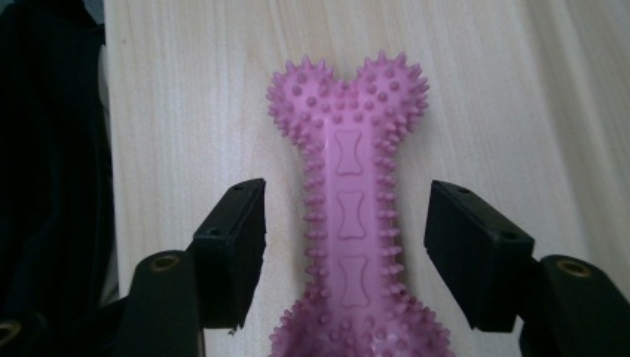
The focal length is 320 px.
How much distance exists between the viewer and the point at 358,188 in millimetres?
106

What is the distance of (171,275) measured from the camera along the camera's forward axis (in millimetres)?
61

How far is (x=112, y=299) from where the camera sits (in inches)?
8.28

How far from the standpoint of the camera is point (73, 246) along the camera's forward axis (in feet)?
0.647

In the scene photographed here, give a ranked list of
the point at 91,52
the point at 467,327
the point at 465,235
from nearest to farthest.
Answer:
the point at 465,235 → the point at 467,327 → the point at 91,52

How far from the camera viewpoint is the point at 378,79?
0.110m

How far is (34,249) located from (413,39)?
0.231 metres

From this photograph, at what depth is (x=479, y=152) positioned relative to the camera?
0.132 m

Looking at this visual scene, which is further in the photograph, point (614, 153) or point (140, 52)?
point (140, 52)

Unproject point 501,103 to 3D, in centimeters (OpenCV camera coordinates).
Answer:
(7.8, -3.1, 13.4)

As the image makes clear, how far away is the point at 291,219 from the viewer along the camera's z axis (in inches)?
5.27

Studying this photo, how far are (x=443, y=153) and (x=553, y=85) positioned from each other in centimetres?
5.4

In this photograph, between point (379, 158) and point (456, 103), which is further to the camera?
point (456, 103)

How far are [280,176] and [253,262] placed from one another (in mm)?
59

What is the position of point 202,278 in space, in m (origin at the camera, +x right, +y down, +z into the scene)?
(-0.024, 0.021, 0.069)

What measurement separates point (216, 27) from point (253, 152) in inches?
2.52

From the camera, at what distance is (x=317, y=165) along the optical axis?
0.358 feet
